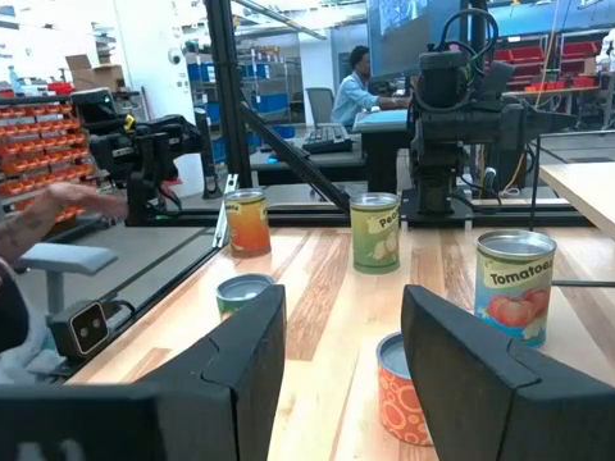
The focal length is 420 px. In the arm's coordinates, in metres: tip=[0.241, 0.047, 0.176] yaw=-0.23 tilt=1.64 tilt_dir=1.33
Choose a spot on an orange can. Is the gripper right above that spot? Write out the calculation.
Orange can: pixel (401, 414)
Spot straight below the gripper: below the image
Error right in the image ≈ 0.043 m
Error up in the image ≈ 0.150 m
Image right, in the arm's axes = (cos(yaw), sin(yaw)) = (cos(-0.23), sin(-0.23)) = (0.974, -0.228)
Image up, in the arm's axes = (-sin(yaw), cos(yaw)) = (0.228, 0.974)
Move = error right × image right + error up × image up = 0.043 × (0.974, -0.228) + 0.150 × (0.228, 0.974) = (0.076, 0.136) m
New position = tip + move = (0.241, 0.047) + (0.076, 0.136) = (0.317, 0.183) m
Length of the move = √(0.076² + 0.136²) = 0.156 m
Lined up (within 0.02 m)? 0.156 ≥ 0.02, so no
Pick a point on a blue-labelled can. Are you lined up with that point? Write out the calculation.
Blue-labelled can: pixel (515, 251)
Spot straight below the gripper: below the image
Error right in the image ≈ 0.169 m
Error up in the image ≈ 0.252 m
Image right, in the arm's axes = (cos(yaw), sin(yaw)) = (cos(-0.23), sin(-0.23)) = (0.974, -0.228)
Image up, in the arm's axes = (-sin(yaw), cos(yaw)) = (0.228, 0.974)
Move = error right × image right + error up × image up = 0.169 × (0.974, -0.228) + 0.252 × (0.228, 0.974) = (0.222, 0.207) m
New position = tip + move = (0.241, 0.047) + (0.222, 0.207) = (0.463, 0.254) m
Length of the move = √(0.222² + 0.207²) = 0.304 m
Lined up (within 0.02 m)? 0.304 ≥ 0.02, so no
